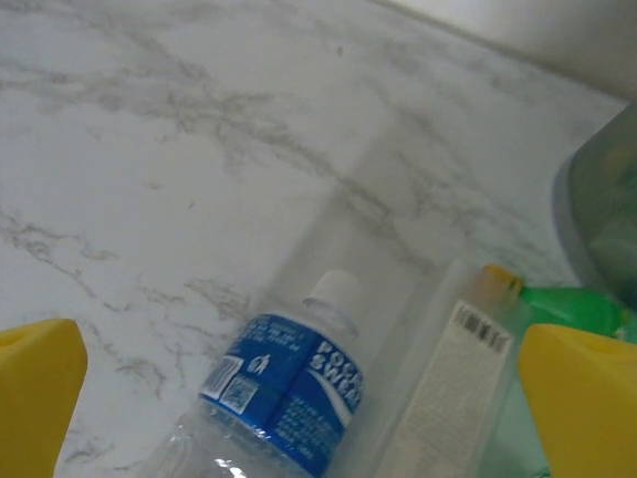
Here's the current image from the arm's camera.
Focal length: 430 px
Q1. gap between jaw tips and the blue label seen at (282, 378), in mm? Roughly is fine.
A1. About 86 mm.

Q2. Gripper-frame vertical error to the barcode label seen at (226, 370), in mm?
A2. 76 mm down.

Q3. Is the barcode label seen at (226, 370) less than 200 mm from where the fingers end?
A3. Yes.

